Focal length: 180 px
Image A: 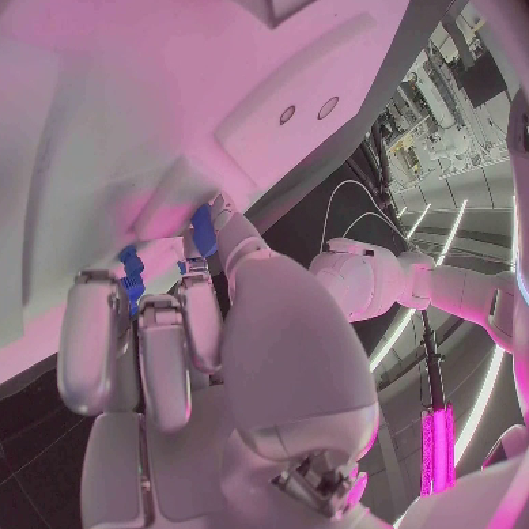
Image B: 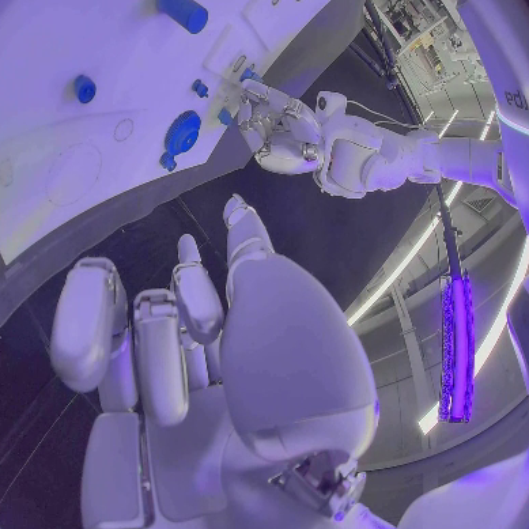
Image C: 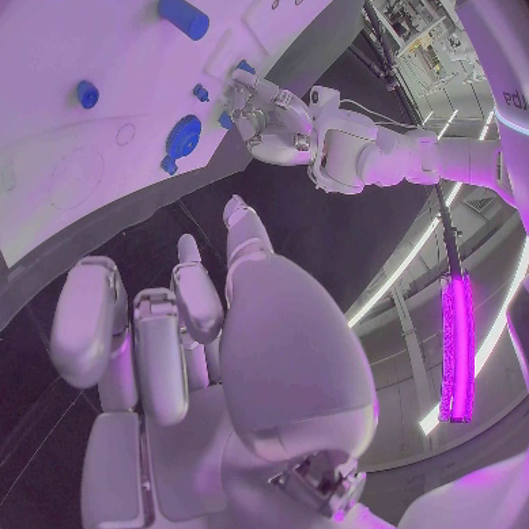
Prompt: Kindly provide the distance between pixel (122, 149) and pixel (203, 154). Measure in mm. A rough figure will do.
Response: The distance separating pixel (122, 149) and pixel (203, 154) is roughly 214 mm.

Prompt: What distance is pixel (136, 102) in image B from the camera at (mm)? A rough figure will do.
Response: By my estimate, pixel (136, 102) in image B is 117 mm from the camera.

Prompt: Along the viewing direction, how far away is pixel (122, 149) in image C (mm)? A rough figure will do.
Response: From where the picture was taken, pixel (122, 149) in image C is about 147 mm away.

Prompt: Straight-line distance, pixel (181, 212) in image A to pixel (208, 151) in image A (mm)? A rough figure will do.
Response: Pixel (181, 212) in image A and pixel (208, 151) in image A sit about 39 mm from each other.

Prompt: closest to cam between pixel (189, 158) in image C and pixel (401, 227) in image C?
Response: Of pixel (189, 158) in image C and pixel (401, 227) in image C, the shallower in depth is pixel (189, 158) in image C.

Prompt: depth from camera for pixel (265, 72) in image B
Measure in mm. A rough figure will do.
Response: The depth of pixel (265, 72) in image B is 279 mm.

